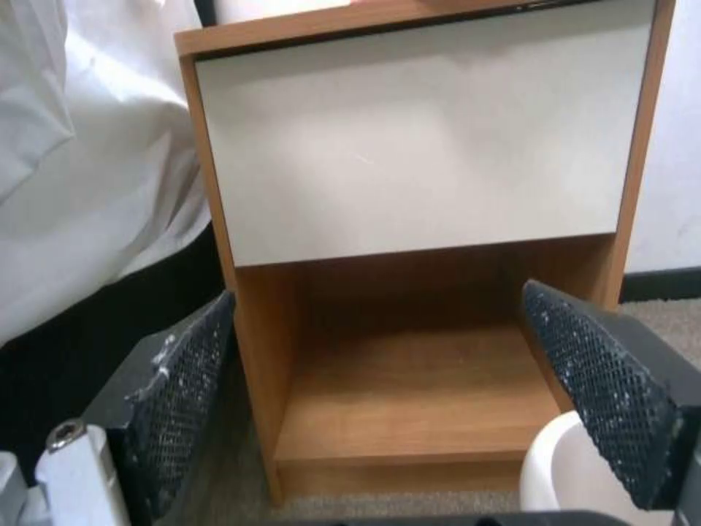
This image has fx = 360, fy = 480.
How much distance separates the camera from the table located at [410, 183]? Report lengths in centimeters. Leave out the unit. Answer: 32
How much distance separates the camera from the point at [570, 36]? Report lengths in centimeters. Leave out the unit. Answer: 27
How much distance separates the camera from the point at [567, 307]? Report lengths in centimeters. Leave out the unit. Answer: 10
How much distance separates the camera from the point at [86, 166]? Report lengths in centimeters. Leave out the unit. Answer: 26
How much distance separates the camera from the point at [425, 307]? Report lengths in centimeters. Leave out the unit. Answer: 66
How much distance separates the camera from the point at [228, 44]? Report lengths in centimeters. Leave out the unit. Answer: 28
